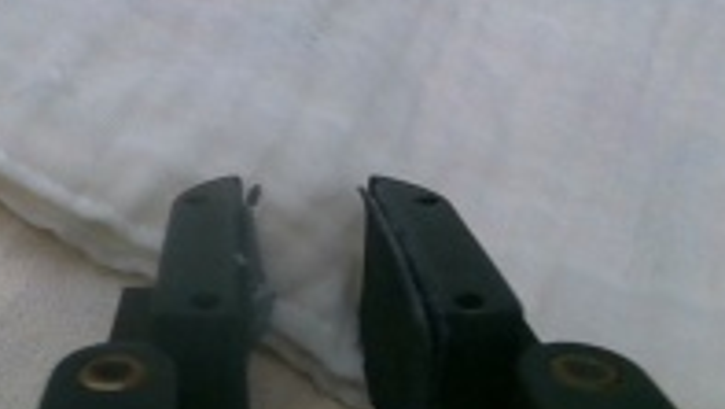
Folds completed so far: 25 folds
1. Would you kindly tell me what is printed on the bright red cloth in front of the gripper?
The cloth is actually white, not red.
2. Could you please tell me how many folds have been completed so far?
So far, 25 folds have been completed.
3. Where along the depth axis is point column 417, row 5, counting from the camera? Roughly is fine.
The camera sees point column 417, row 5 at a depth of 15 centimeters.
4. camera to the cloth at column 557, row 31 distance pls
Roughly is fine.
The distance between the lens and the cloth at column 557, row 31 is 16 centimeters.
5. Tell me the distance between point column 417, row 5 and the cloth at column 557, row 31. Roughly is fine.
The estimated distance from the cloth at column 557, row 31 to point column 417, row 5 is 3 centimeters.
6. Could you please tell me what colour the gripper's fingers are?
The gripper's fingers are black.
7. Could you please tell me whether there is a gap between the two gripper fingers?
Yes, there is a gap.
